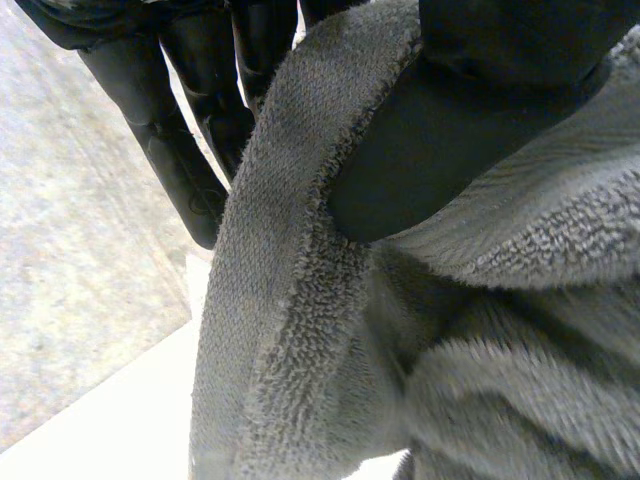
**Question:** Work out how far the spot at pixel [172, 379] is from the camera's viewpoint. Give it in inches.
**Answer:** 21.0 in

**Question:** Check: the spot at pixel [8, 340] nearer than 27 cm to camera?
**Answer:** no

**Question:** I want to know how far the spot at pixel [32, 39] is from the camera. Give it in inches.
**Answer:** 22.0 in

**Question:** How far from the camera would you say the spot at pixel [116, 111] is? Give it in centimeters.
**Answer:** 61.9 cm

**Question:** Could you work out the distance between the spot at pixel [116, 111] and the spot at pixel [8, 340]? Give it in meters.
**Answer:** 0.373 m

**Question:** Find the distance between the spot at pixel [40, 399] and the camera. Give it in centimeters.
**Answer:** 57.0 cm

